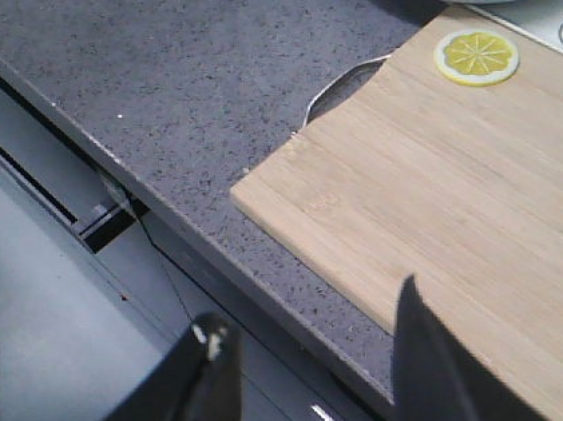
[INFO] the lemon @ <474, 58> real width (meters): 0.057
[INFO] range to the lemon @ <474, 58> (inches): 18.4
